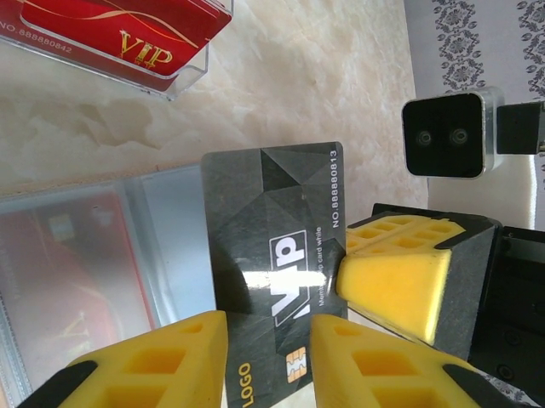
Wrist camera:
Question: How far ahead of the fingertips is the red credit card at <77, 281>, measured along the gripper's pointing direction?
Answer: 4.6 centimeters

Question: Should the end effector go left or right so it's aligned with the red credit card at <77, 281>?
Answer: Left

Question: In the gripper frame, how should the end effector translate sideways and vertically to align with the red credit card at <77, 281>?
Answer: 8.3 centimeters to the left, then 2.1 centimeters down

